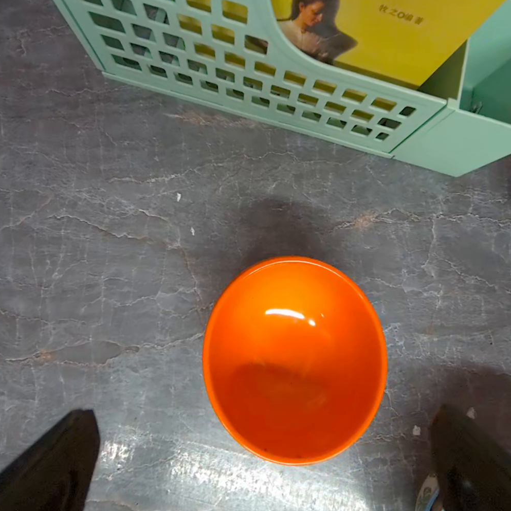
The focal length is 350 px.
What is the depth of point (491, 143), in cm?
23.6
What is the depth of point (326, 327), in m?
0.243
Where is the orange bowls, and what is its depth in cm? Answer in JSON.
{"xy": [293, 364], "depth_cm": 24.9}
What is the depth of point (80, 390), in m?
0.261
